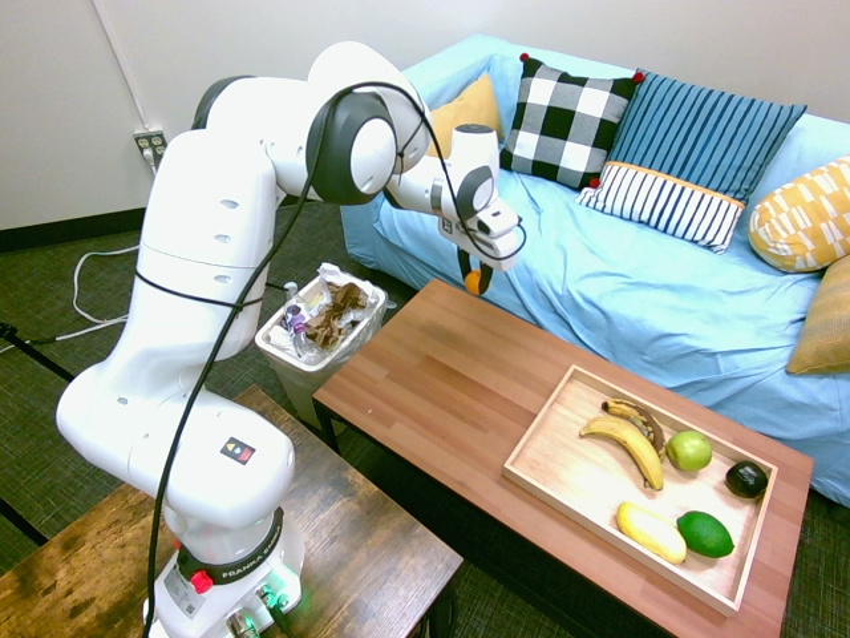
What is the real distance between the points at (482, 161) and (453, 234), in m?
0.224
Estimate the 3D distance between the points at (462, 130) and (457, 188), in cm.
11.4
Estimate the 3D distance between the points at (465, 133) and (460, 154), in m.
0.041
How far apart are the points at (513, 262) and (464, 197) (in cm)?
20.8
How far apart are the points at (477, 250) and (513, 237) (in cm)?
8.8
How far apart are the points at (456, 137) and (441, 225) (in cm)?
24.3
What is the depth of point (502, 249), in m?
0.985
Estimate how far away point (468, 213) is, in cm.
88.1
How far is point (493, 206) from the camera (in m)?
0.987
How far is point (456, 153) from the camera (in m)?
0.892
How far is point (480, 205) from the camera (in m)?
0.890
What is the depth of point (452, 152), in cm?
93.2
